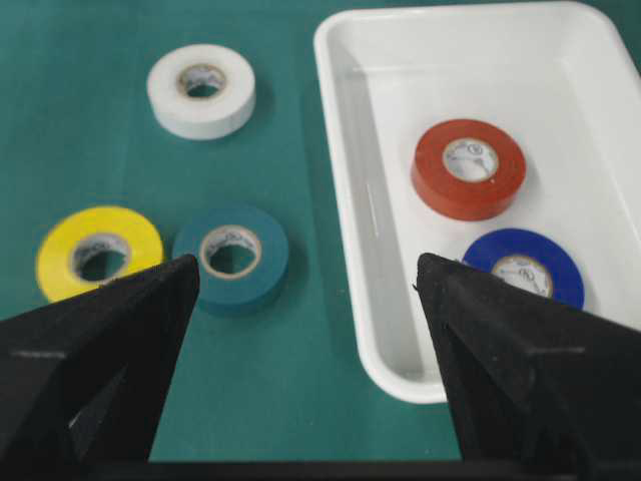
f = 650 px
- camera depth of the spot at pixel 40,50: 48.1 centimetres
- depth gap the spot at pixel 192,452 vs the spot at pixel 122,385: 21.6 centimetres
- camera depth of the spot at pixel 52,347: 9.3 centimetres
- depth gap the spot at pixel 139,154 vs the spot at pixel 608,372: 35.4 centimetres
- camera depth of the spot at pixel 412,144: 45.1 centimetres
- Distance (the spot at pixel 52,347, the spot at pixel 412,144): 38.3 centimetres
